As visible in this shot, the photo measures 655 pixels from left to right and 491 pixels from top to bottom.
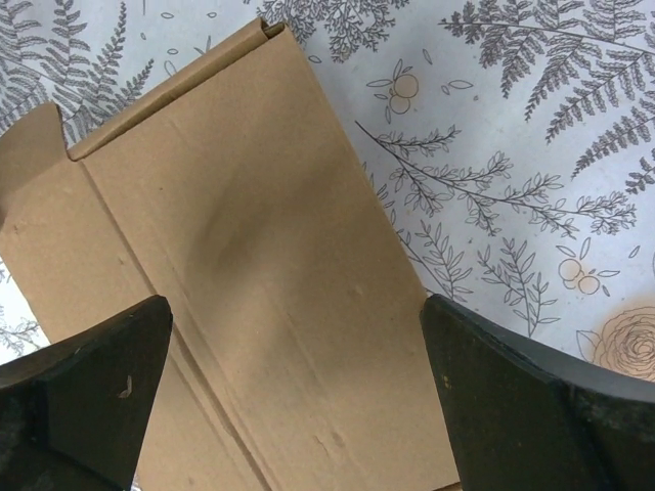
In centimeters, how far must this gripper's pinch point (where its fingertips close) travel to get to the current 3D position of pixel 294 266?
1.5

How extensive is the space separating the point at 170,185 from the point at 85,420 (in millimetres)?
89

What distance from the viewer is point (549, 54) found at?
0.596 ft

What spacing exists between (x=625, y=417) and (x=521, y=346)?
0.04 metres

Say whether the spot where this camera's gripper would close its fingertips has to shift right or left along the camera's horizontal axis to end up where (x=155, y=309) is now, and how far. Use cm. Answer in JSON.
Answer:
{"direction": "left", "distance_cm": 4.2}

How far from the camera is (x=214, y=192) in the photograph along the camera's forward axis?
15.4 cm

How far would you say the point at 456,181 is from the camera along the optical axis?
0.20 meters

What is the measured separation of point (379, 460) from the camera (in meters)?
0.17

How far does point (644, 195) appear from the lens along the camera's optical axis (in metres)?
0.19

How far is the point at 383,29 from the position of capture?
187 mm

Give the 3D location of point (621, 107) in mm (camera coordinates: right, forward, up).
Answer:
(116, 182, 54)

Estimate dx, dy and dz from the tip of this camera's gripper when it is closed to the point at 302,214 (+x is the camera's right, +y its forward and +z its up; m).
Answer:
(0.002, 0.004, 0.031)

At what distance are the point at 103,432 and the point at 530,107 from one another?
0.19 m

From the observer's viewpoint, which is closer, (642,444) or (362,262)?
(642,444)

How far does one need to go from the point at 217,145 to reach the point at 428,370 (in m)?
0.11

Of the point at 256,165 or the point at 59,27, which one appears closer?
the point at 256,165

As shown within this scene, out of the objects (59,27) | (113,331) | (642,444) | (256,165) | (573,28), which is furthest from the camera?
(59,27)

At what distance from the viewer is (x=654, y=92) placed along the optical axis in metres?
0.18

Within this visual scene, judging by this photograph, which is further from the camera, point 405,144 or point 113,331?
point 405,144

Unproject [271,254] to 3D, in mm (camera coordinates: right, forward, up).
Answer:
(-20, 156, -3)

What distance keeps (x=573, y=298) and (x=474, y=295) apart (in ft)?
0.14

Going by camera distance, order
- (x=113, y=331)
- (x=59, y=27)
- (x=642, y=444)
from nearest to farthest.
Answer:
(x=642, y=444)
(x=113, y=331)
(x=59, y=27)

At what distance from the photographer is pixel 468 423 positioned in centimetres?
11.2

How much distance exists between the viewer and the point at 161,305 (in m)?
0.14

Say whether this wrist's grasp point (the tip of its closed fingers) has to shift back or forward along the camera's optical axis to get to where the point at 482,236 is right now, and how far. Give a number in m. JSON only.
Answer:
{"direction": "forward", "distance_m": 0.049}

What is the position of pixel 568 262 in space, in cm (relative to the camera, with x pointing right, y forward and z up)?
(10.3, 19.6, -0.7)

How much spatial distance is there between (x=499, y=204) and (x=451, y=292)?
4.4 cm
